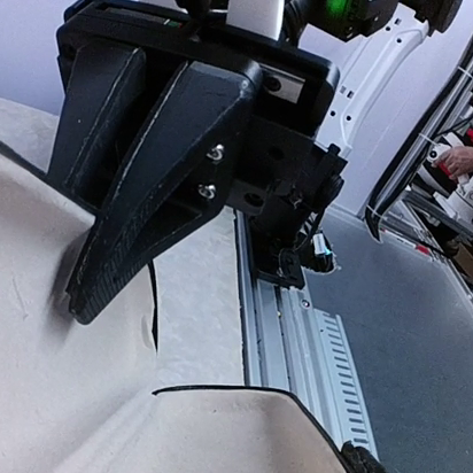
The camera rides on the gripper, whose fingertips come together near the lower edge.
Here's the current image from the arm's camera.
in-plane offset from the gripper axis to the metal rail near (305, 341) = 9.3 cm to the right, 15.5 cm down
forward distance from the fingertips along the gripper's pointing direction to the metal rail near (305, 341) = 27.0 cm
